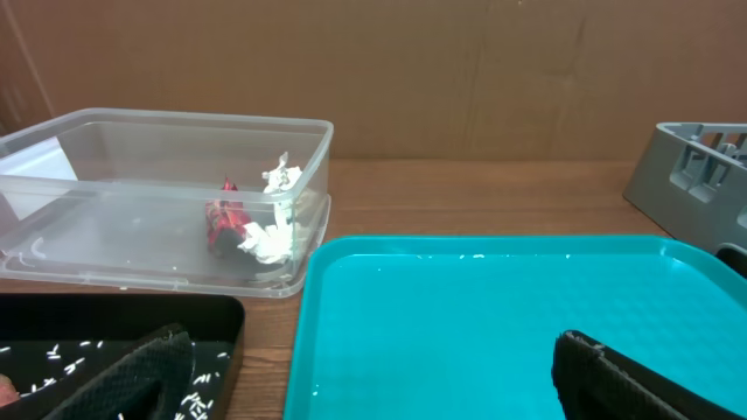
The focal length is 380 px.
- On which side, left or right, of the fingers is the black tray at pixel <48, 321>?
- Left
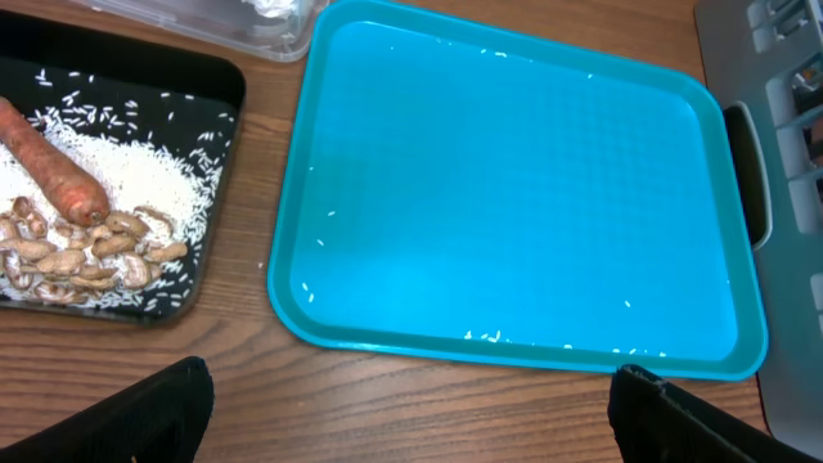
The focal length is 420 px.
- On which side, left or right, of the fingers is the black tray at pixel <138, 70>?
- Left
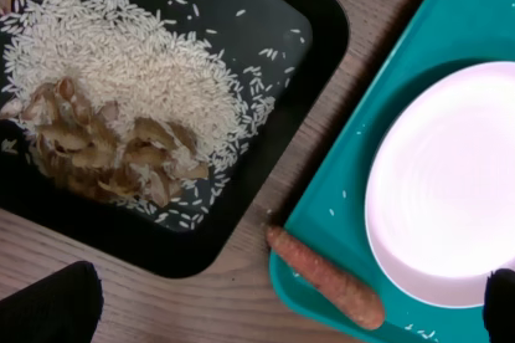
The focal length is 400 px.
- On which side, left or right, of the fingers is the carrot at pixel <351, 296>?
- Right
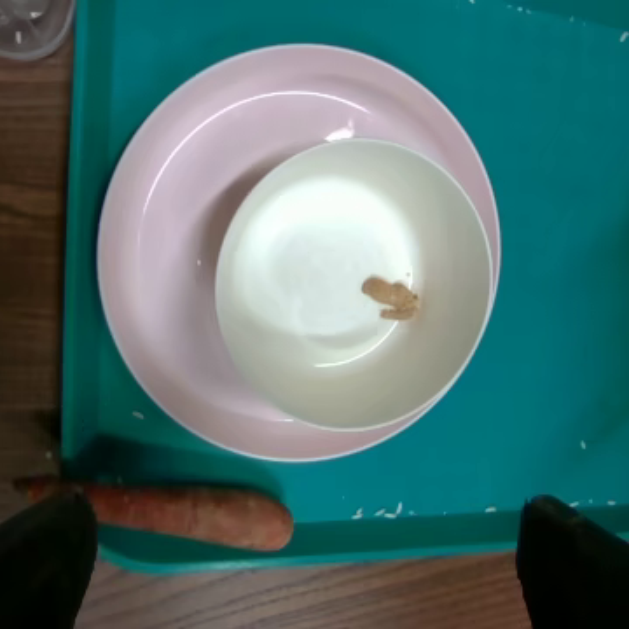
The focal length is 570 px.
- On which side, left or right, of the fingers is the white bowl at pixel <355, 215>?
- Right
